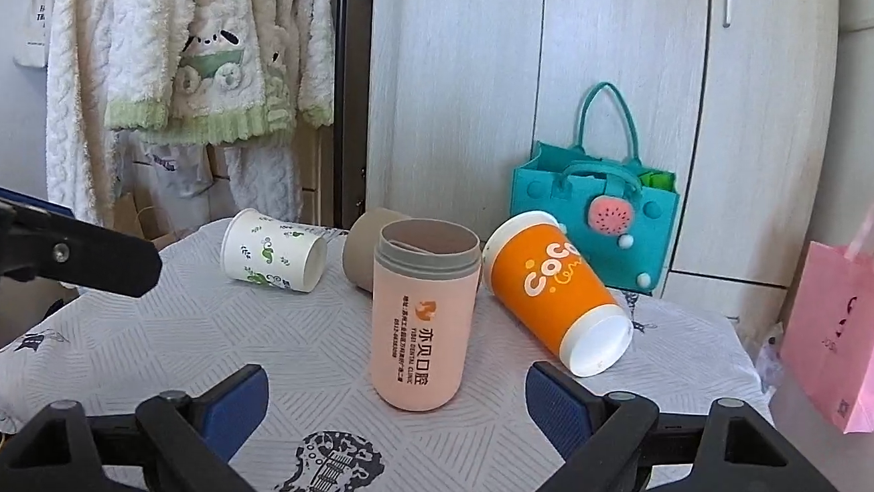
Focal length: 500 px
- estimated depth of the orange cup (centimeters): 39
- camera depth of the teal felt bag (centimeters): 78
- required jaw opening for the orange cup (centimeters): 7
